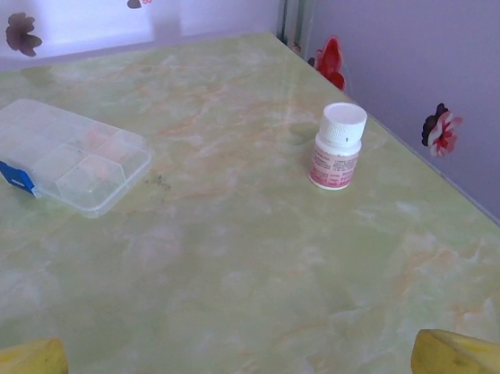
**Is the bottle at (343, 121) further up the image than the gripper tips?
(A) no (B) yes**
B

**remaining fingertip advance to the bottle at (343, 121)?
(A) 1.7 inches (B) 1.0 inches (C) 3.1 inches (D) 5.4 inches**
D

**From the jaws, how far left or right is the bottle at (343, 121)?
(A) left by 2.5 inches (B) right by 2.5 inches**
B

